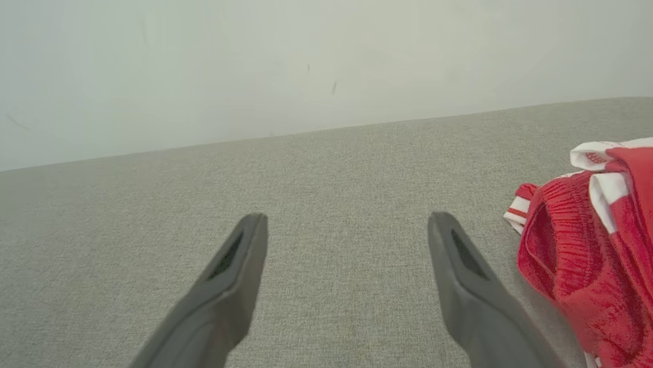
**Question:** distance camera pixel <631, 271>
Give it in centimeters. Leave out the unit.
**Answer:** 15.6

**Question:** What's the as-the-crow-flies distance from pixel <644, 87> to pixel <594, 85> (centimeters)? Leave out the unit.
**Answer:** 7.2

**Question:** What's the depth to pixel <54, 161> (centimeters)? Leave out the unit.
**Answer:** 74.7

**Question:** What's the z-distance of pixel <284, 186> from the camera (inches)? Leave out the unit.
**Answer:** 14.3

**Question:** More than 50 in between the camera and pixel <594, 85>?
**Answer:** No.

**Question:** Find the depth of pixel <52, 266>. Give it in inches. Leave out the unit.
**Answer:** 13.1

